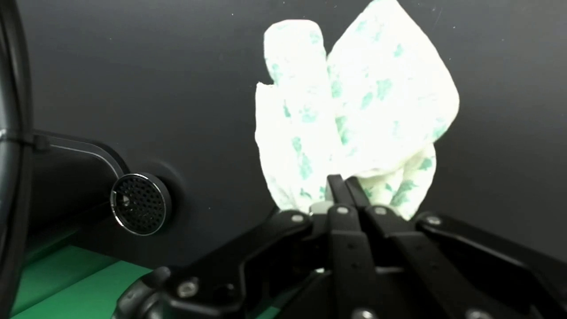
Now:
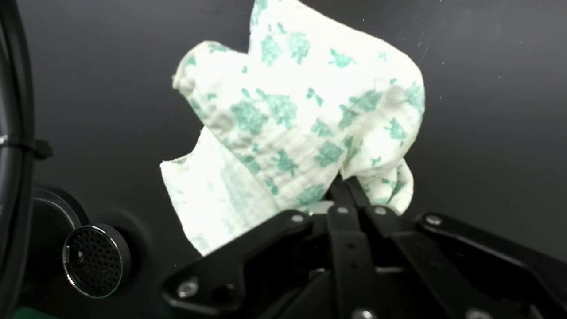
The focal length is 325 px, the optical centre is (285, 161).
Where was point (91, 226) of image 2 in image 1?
[135, 174]
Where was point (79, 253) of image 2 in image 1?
[125, 198]
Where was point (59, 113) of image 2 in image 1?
[97, 73]
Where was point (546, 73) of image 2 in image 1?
[543, 40]
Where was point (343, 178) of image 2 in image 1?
moved
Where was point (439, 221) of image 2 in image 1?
on the gripper
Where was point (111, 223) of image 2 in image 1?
[152, 172]
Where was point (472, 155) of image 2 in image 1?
[473, 113]
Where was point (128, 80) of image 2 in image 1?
[163, 42]
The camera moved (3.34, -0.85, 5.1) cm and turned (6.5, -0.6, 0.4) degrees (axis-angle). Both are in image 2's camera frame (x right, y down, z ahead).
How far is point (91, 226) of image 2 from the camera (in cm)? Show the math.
Same point in image 1: (135, 174)
Lens distortion: small
With the camera's turn undone = (135, 174) rotated by (-6.5, 0.6, -0.4) degrees = (138, 212)
Disparity in x = 138 - 91 = 47 px
Pixels from centre = 138 - 285 = -147 px
Depth = (focal length * move right - pixels from centre * move ahead) / disparity = (325 * 3.34 - (-147) * 5.1) / 47 = (1085.5 - (-749.7)) / 47 = 1835.2 / 47 = 39.0 cm
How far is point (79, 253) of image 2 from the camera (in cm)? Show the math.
Same point in image 1: (125, 198)
Lens distortion: small
With the camera's turn undone = (125, 198) rotated by (-6.5, 0.6, -0.4) degrees = (126, 237)
Disparity in x = 126 - 79 = 47 px
Pixels from centre = 126 - 285 = -159 px
Depth = (focal length * move right - pixels from centre * move ahead) / disparity = (325 * 3.34 - (-159) * 5.1) / 47 = (1085.5 - (-810.9)) / 47 = 1896.4 / 47 = 40.3 cm
